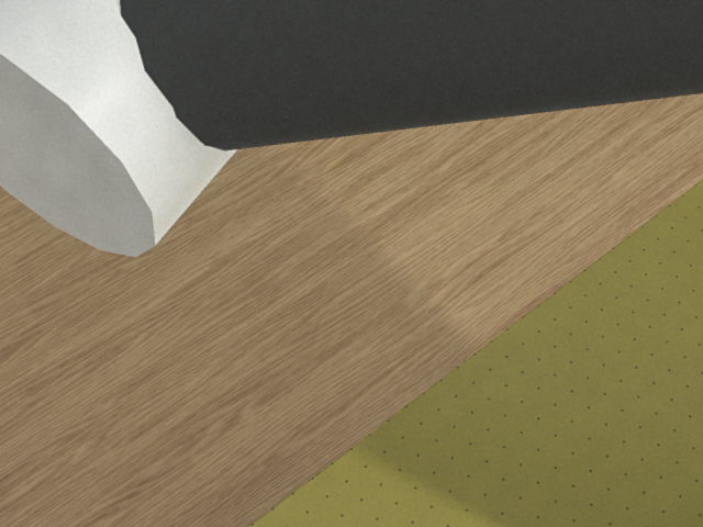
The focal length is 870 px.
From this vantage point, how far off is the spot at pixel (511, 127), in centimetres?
185.7 cm.
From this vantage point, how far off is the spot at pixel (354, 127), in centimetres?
28.3 cm.
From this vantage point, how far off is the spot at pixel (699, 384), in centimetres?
59.5 cm.
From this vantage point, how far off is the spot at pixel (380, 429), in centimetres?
59.0 cm.
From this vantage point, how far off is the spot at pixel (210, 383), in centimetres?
155.6 cm.
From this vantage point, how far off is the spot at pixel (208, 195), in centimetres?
179.4 cm.
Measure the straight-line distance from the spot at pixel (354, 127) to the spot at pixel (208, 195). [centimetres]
About 154.2 cm, straight-line.
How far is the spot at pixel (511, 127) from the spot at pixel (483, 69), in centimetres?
About 166.6 cm apart.
